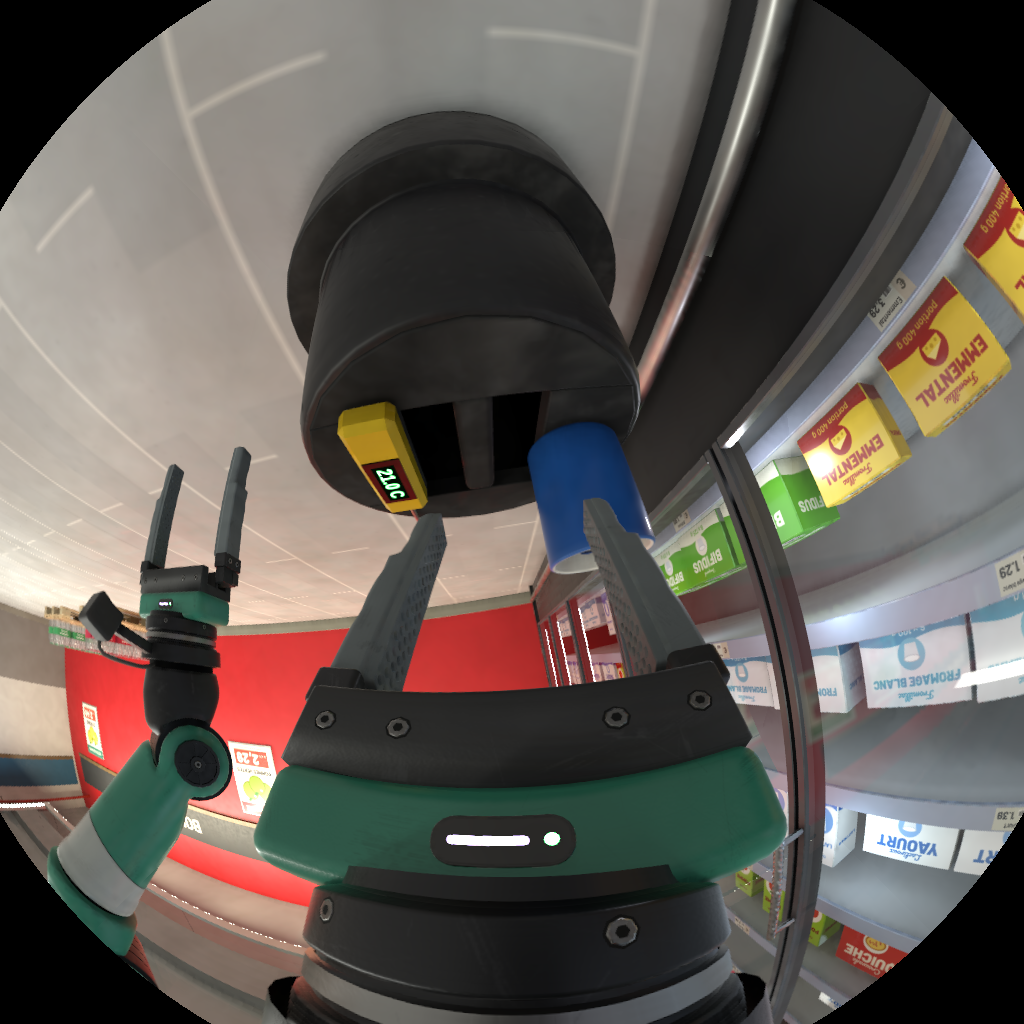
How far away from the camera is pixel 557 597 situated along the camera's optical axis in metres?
1.98

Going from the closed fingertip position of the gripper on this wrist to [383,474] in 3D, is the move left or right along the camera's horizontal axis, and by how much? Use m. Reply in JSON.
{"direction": "left", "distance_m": 0.087}

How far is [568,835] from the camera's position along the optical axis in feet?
0.11

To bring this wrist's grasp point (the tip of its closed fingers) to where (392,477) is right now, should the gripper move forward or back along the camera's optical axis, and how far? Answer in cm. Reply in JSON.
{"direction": "forward", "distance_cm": 6.8}

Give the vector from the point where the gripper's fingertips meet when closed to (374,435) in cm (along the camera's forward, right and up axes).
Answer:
(2.5, -8.0, 4.9)

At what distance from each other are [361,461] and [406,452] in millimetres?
30

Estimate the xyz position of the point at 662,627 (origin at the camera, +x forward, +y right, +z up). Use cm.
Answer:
(8.1, 3.8, -2.9)

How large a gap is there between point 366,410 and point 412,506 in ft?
0.36

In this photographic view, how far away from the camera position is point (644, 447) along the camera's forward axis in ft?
2.41

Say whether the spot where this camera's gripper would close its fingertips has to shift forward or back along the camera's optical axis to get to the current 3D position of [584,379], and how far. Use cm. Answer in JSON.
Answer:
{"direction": "forward", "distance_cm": 4.6}

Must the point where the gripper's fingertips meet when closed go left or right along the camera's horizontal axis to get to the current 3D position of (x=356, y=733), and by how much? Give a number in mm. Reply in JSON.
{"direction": "left", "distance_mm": 28}

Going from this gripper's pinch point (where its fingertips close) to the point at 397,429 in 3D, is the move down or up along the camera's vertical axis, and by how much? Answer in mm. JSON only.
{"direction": "up", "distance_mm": 53}

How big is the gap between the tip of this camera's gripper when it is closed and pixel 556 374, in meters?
0.10

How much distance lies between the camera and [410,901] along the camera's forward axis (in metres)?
0.02

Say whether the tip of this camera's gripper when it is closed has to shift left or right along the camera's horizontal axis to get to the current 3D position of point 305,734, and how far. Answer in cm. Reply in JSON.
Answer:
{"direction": "left", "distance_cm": 3.8}

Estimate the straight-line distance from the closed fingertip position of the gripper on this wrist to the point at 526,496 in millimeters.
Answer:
197

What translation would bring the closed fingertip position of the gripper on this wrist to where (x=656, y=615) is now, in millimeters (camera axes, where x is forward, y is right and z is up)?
(-83, 37, -22)

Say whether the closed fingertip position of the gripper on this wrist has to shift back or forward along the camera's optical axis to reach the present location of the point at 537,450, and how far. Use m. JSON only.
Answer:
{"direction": "forward", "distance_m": 0.097}

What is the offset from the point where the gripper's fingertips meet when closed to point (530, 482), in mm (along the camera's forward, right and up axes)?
(168, 17, 33)

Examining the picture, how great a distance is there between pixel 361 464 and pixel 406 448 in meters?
0.03
